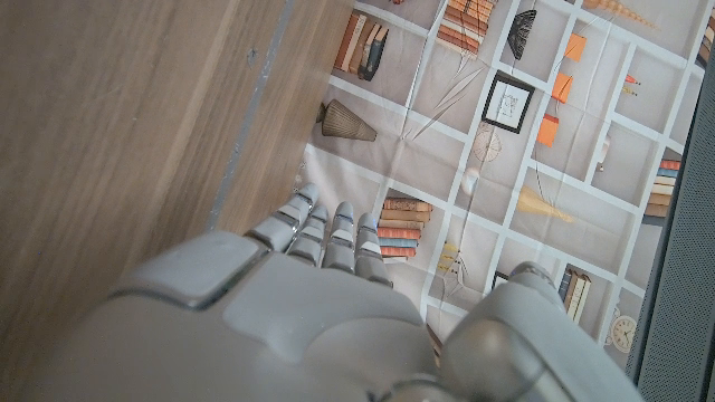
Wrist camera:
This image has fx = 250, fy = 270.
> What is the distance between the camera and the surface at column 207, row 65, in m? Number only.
0.179
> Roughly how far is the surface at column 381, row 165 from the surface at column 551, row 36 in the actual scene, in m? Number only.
0.486
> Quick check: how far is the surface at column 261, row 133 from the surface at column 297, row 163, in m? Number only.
0.201
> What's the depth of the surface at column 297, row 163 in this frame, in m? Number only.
0.500
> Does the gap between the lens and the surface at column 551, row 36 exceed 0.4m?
yes
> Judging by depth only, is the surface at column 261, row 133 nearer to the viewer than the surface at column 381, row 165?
yes
